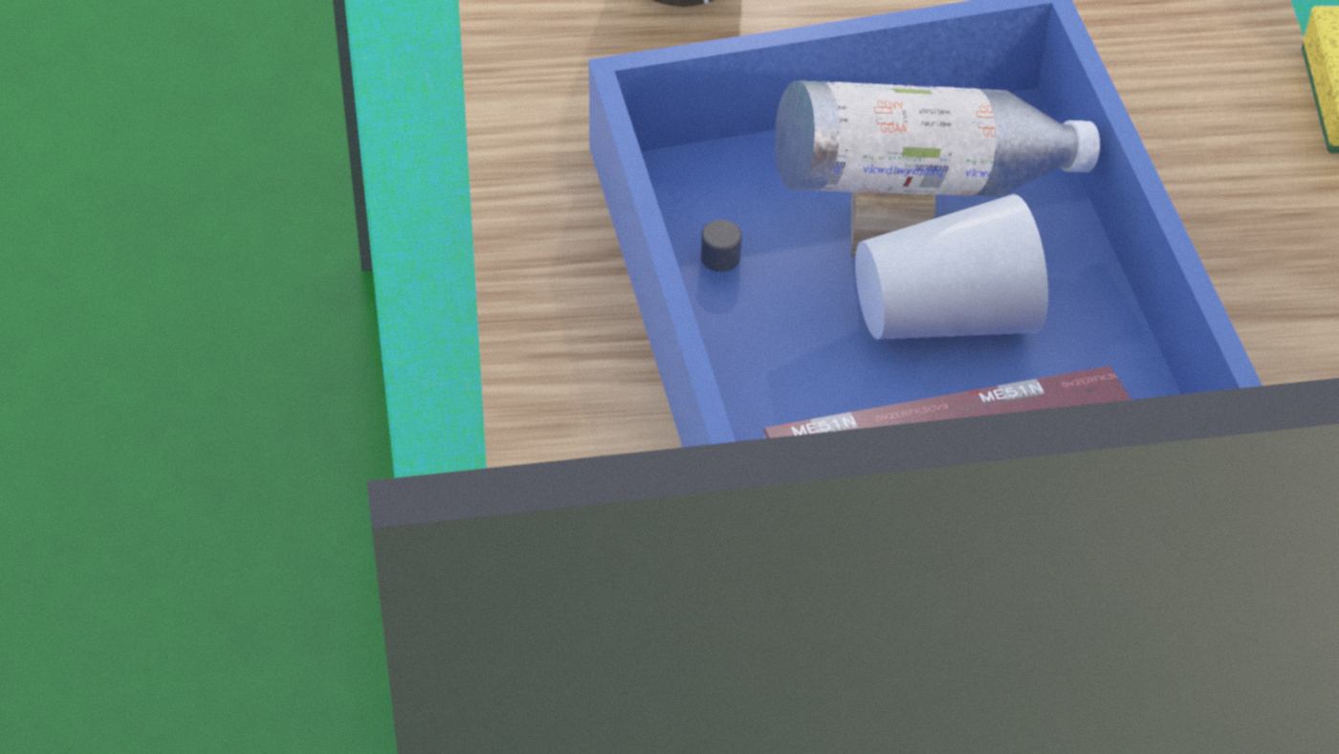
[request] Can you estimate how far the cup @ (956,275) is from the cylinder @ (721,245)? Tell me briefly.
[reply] approx 15 cm
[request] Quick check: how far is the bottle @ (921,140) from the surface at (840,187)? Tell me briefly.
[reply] Just about 5 cm.
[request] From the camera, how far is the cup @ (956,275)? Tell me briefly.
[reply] That's 150 cm.
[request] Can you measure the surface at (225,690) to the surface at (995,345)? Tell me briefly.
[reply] I get 99 cm.
